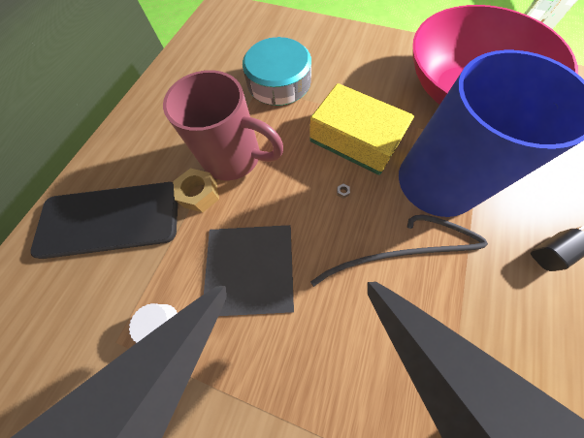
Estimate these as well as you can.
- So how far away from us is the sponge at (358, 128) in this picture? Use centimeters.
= 24.0
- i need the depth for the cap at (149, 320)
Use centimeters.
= 20.1
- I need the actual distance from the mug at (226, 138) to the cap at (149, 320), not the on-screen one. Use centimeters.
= 16.9
